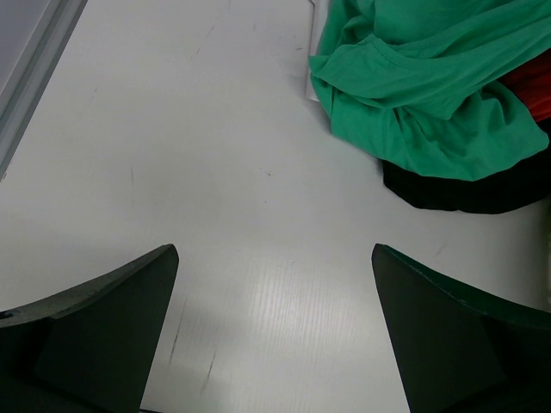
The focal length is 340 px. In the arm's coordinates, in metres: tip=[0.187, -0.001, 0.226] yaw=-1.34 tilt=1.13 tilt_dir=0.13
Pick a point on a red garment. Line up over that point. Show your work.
Red garment: at (529, 81)
Where the gripper would land: (236, 274)
Offset right in the image ≈ 0.298 m
Offset up in the image ≈ 0.199 m
Image right, in the arm's axes = (cos(yaw), sin(yaw)) = (cos(-1.34), sin(-1.34)) = (0.229, -0.973)
Image up, in the arm's axes = (-sin(yaw), cos(yaw)) = (0.973, 0.229)
Move = offset right * image right + offset up * image up = 0.298 * (0.229, -0.973) + 0.199 * (0.973, 0.229) = (0.262, -0.244) m
Target = tip + move = (0.187, -0.001) + (0.262, -0.244) = (0.449, -0.245) m
Length of the move = sqrt(0.262^2 + (-0.244)^2) = 0.358 m
Lined up to begin with (within 0.02 m)? 0.358 >= 0.02, so no
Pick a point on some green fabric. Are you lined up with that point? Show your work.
Green fabric: at (406, 70)
Where the gripper would land: (236, 274)
Offset right in the image ≈ 0.151 m
Offset up in the image ≈ 0.189 m
Image right, in the arm's axes = (cos(yaw), sin(yaw)) = (cos(-1.34), sin(-1.34)) = (0.229, -0.973)
Image up, in the arm's axes = (-sin(yaw), cos(yaw)) = (0.973, 0.229)
Move = offset right * image right + offset up * image up = 0.151 * (0.229, -0.973) + 0.189 * (0.973, 0.229) = (0.218, -0.104) m
Target = tip + move = (0.187, -0.001) + (0.218, -0.104) = (0.405, -0.105) m
Length of the move = sqrt(0.218^2 + (-0.104)^2) = 0.242 m
Lined up (within 0.02 m)? 0.242 >= 0.02, so no
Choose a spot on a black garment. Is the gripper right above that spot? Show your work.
Black garment: at (510, 189)
Where the gripper would land: (236, 274)
Offset right in the image ≈ 0.347 m
Offset up in the image ≈ 0.108 m
Image right, in the arm's axes = (cos(yaw), sin(yaw)) = (cos(-1.34), sin(-1.34)) = (0.229, -0.973)
Image up, in the arm's axes = (-sin(yaw), cos(yaw)) = (0.973, 0.229)
Move = offset right * image right + offset up * image up = 0.347 * (0.229, -0.973) + 0.108 * (0.973, 0.229) = (0.185, -0.313) m
Target = tip + move = (0.187, -0.001) + (0.185, -0.313) = (0.372, -0.314) m
Length of the move = sqrt(0.185^2 + (-0.313)^2) = 0.364 m
Lined up (within 0.02 m)? 0.364 >= 0.02, so no
